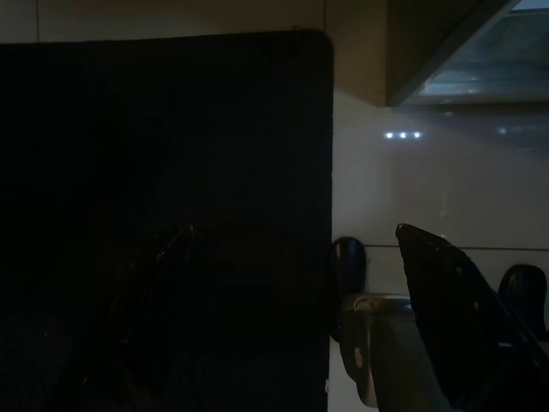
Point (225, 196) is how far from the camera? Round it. 26 inches
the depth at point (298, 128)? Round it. 26 inches
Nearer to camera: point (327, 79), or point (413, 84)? point (413, 84)
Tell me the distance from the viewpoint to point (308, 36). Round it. 25 inches
